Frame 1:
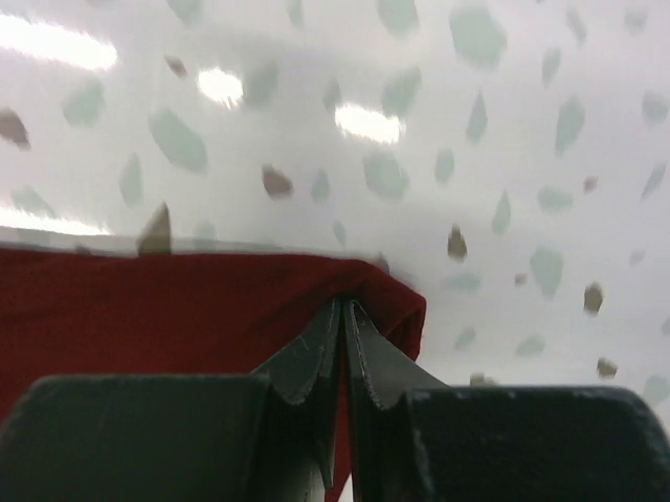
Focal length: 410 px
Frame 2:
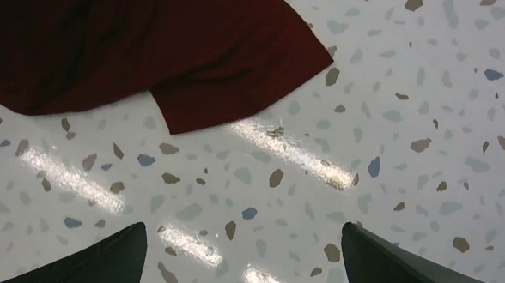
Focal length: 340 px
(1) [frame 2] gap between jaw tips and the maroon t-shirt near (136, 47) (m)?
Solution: The Euclidean distance from the gripper fingertips to the maroon t-shirt near (136, 47) is 0.269 m.
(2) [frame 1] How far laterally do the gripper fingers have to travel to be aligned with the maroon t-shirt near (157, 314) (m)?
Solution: The sideways correction needed to align the end effector with the maroon t-shirt near (157, 314) is 0.064 m left.
